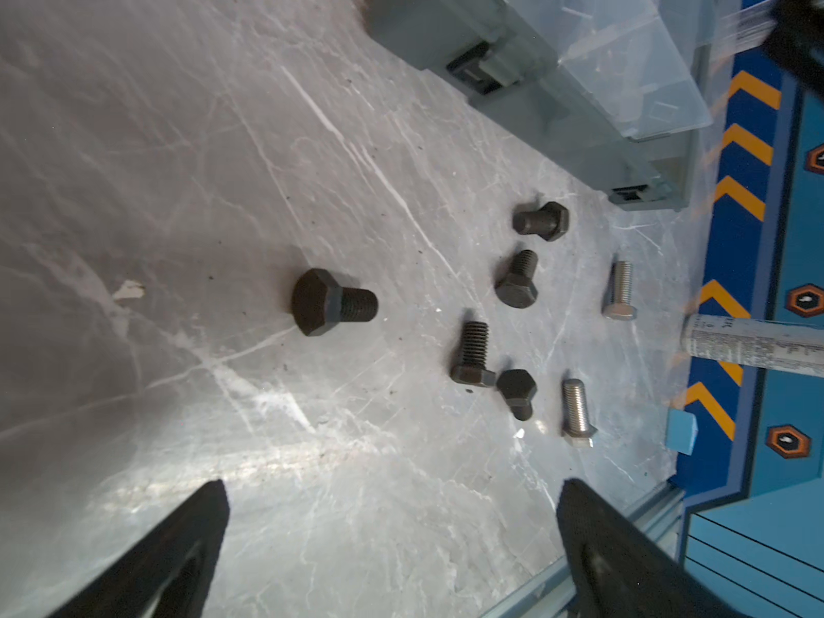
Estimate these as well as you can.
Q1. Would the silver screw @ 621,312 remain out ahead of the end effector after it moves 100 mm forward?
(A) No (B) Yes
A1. (B) Yes

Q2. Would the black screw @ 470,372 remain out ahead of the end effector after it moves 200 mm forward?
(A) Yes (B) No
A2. (B) No

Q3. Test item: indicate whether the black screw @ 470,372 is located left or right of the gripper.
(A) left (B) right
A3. (B) right

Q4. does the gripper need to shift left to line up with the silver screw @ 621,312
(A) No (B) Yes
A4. (A) No

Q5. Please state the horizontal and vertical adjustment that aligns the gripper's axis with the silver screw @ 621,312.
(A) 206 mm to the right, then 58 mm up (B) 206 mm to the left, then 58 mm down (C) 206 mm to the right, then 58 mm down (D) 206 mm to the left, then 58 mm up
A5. (C) 206 mm to the right, then 58 mm down

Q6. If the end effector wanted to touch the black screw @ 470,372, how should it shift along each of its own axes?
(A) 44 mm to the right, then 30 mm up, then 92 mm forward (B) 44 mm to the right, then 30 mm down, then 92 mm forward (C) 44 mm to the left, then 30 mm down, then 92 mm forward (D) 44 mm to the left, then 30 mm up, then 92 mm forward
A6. (B) 44 mm to the right, then 30 mm down, then 92 mm forward

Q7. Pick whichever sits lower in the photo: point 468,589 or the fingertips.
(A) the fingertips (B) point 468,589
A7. (B) point 468,589

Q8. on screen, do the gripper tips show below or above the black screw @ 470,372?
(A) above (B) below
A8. (B) below

